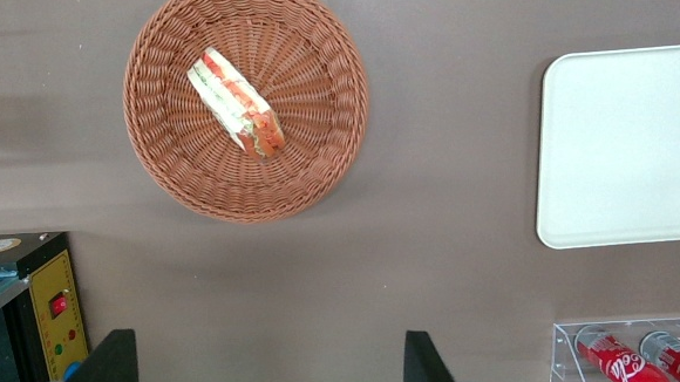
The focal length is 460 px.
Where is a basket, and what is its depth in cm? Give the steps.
Position in the image: (164, 147)
Edge pixels: (123, 99), (368, 99)
Apparent size = 368 - 123 = 245 px
True size ≈ 29.1 cm
Distance from the camera = focal length * true size / apparent size = 460 * 29.1 / 245 = 54.6 cm
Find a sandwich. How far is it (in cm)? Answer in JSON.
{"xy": [238, 102], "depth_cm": 48.8}
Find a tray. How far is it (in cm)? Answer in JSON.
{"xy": [616, 147], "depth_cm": 60.8}
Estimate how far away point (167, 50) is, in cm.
55.6
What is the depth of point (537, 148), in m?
0.610
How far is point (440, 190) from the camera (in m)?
0.625
